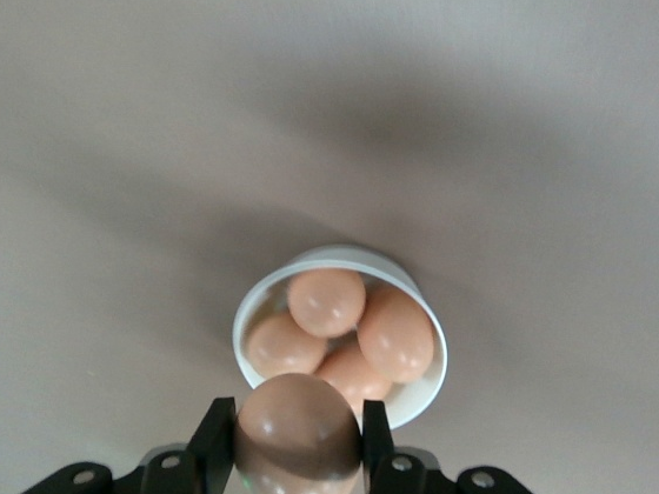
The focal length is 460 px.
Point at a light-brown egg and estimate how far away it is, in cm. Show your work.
Location: (394, 331)
Edge pixels: (364, 314), (431, 359)
Size in pixels = sqrt((431 - 364)**2 + (359 - 314)**2) = 81 px
Real size ~ 4.2 cm
Depth = focal length * real size / size in pixels = 460 * 4.2 / 81 = 23.9 cm
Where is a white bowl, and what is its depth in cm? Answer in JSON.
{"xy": [407, 399], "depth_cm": 26.8}
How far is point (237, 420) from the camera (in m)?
0.151
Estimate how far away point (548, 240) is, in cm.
25.1
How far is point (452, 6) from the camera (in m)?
0.208
